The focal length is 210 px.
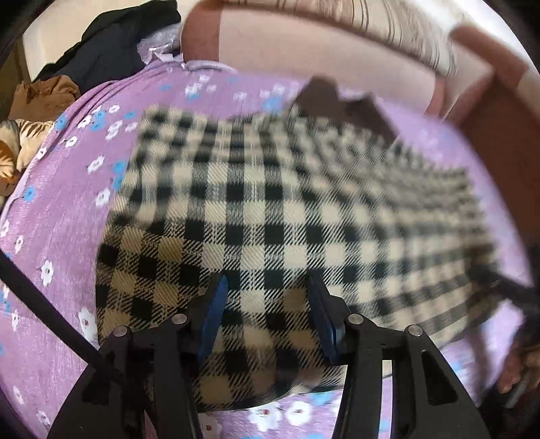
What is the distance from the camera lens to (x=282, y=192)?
14.4 cm

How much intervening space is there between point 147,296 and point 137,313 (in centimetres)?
1.3

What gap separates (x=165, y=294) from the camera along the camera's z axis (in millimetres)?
105

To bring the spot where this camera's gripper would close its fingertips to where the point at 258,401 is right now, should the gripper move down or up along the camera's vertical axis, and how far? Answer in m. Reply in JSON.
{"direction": "down", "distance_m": 0.061}

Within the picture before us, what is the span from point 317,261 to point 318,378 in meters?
0.07

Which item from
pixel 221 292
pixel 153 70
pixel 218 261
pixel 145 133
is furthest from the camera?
pixel 153 70

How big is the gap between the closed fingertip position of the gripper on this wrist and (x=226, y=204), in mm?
55

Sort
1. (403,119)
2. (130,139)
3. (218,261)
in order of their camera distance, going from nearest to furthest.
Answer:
(218,261)
(130,139)
(403,119)

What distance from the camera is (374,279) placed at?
0.431ft

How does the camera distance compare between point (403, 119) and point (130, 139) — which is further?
point (403, 119)

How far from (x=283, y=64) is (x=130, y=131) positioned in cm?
35.5

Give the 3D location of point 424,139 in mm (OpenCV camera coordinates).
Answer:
(335, -180, 326)

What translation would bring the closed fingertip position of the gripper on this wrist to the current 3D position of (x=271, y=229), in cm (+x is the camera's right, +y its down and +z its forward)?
(0.2, -3.2, 0.0)

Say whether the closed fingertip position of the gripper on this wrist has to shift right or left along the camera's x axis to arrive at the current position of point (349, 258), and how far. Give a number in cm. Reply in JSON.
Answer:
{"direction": "right", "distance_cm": 5.5}

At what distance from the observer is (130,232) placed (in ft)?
0.38

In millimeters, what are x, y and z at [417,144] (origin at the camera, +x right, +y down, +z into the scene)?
(286, -154, 303)

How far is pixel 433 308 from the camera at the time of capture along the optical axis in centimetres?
12.6

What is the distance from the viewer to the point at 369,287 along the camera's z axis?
12.9cm

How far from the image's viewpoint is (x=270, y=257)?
0.406ft

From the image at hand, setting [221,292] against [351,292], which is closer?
[221,292]

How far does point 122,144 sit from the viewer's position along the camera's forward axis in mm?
187

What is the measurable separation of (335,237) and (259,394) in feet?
0.36

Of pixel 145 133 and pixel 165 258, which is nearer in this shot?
pixel 165 258

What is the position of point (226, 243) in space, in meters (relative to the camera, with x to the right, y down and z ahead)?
(-0.026, 0.012, 0.124)

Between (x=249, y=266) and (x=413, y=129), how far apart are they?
465 millimetres

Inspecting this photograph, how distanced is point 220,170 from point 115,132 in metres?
0.19

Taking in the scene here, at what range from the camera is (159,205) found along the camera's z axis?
12.9 cm
